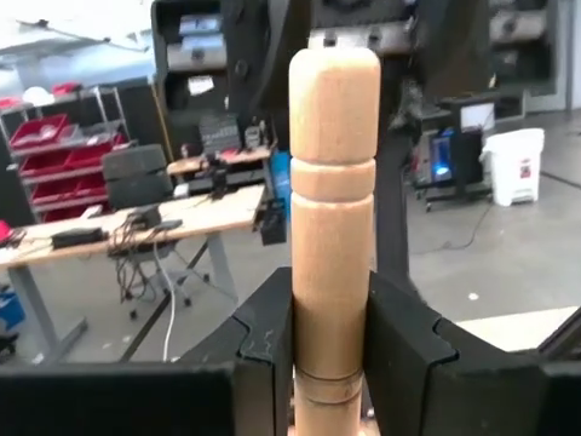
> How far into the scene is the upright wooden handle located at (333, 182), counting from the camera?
0.08 metres
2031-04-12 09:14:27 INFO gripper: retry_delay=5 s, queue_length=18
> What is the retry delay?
5 s
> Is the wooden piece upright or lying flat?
Upright.
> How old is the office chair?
Can't tell from the photo.
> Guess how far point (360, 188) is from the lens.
0.08 metres
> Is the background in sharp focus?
No, the background is blurry.
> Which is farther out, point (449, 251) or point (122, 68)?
point (122, 68)
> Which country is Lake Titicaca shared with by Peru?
Peru shares Lake Titicaca with Bolivia.
